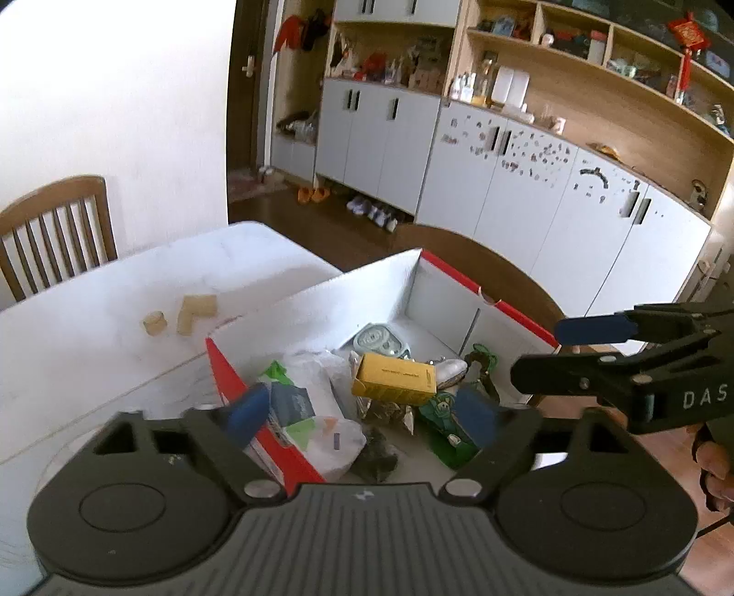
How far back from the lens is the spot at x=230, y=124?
254 centimetres.
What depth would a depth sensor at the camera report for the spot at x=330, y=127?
231 centimetres.
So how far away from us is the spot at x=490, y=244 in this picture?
189 centimetres.
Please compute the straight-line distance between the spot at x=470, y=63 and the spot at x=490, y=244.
114 centimetres.
